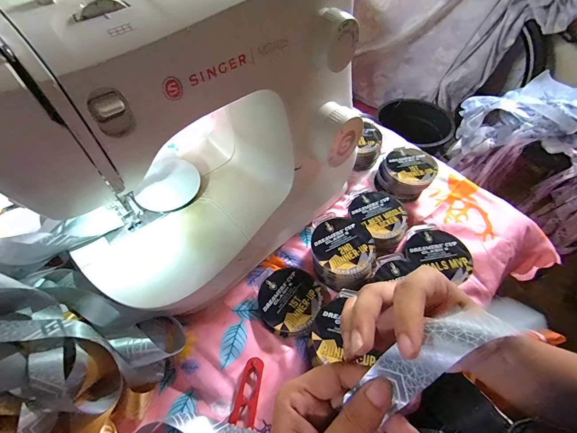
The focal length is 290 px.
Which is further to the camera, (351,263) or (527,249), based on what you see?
(527,249)

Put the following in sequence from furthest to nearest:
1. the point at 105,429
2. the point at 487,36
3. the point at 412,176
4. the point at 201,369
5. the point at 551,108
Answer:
the point at 487,36 → the point at 551,108 → the point at 412,176 → the point at 201,369 → the point at 105,429

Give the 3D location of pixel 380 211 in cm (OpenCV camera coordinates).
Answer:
(12.2, -0.6, 38.8)

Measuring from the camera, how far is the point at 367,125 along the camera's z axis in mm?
481

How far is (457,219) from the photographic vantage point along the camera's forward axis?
0.42 metres

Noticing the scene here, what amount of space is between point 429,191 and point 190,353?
1.301 feet

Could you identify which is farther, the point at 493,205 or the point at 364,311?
the point at 493,205

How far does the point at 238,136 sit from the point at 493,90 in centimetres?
138.7

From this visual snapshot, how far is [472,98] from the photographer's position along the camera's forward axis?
902mm

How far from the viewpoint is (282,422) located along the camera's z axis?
0.18 meters

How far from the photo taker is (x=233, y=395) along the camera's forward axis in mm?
294

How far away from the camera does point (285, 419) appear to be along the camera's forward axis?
0.597ft

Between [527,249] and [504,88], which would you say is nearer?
[527,249]

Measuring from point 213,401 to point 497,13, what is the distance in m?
1.51

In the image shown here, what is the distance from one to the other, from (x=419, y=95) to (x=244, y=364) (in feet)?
4.90

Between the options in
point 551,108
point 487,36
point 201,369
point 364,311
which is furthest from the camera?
point 487,36

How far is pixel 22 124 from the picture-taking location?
0.541 ft

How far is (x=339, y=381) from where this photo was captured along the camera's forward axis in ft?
0.61

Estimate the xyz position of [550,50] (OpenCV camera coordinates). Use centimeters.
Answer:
(98.4, -62.2, 109.7)

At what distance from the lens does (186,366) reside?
29.8 centimetres

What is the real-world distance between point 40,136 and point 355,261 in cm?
29.5

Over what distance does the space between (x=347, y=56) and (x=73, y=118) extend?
22.5 cm

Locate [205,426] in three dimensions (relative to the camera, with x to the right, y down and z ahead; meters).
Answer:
(-0.075, 0.190, 0.265)
